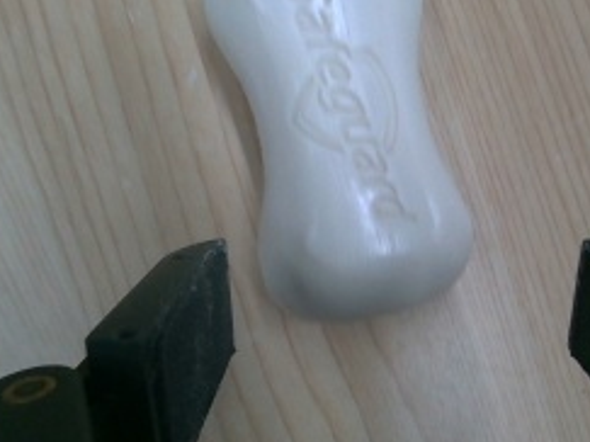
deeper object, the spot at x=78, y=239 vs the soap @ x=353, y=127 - the spot at x=78, y=239
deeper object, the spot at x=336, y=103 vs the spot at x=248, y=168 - the spot at x=248, y=168
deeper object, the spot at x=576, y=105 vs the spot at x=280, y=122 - the spot at x=576, y=105
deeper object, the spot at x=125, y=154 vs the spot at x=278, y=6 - the spot at x=125, y=154
